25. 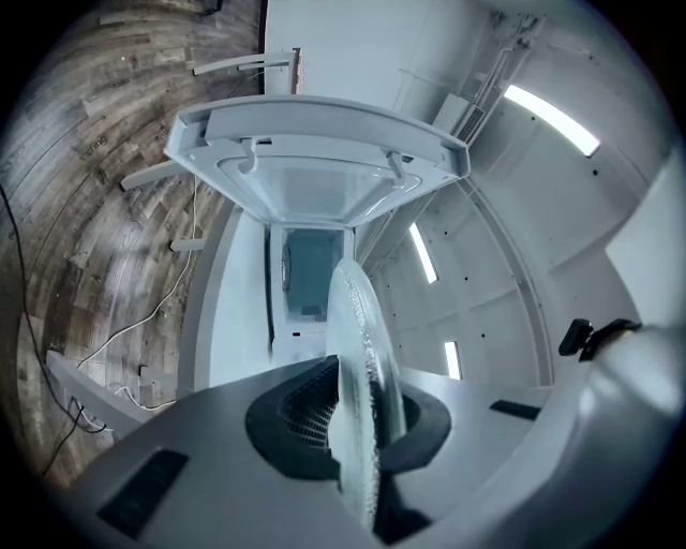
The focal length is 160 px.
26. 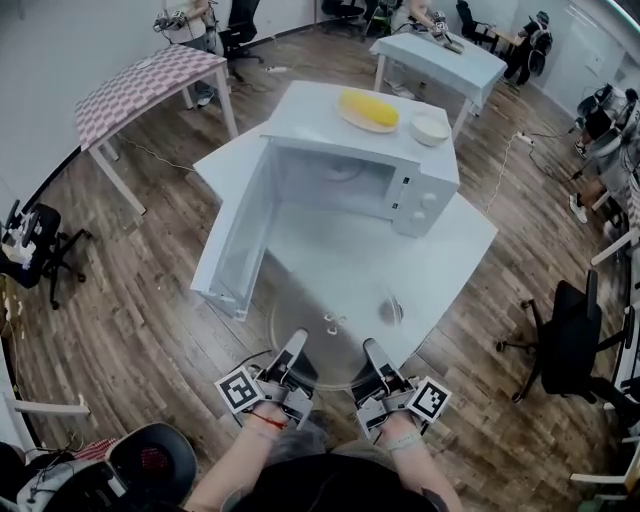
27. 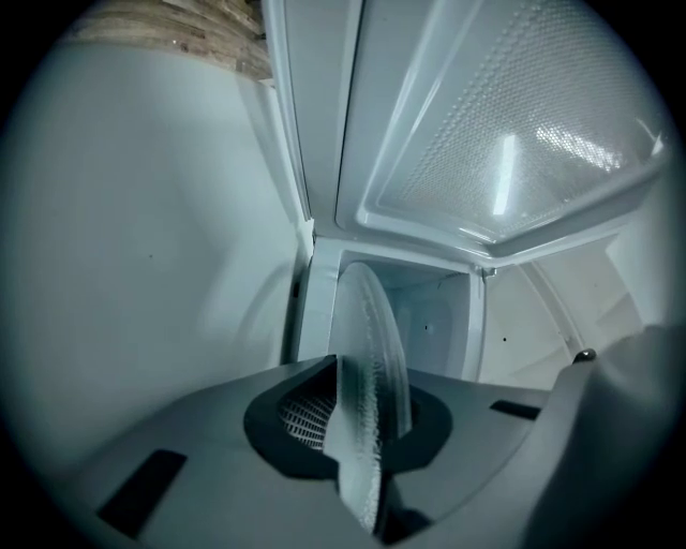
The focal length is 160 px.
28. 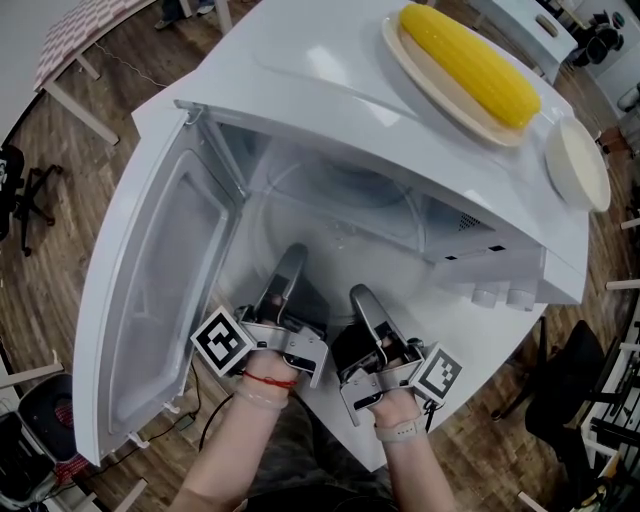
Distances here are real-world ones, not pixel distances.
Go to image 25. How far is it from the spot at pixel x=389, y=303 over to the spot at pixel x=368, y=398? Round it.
5.07 metres
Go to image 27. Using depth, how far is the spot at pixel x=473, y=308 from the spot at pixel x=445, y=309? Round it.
0.05 metres
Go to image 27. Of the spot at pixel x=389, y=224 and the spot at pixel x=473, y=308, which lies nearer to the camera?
The spot at pixel x=389, y=224
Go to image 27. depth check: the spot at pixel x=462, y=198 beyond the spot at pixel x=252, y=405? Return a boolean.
True
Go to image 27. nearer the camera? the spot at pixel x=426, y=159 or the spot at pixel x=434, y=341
The spot at pixel x=426, y=159
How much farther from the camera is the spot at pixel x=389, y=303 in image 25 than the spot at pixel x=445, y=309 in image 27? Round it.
4.63 metres
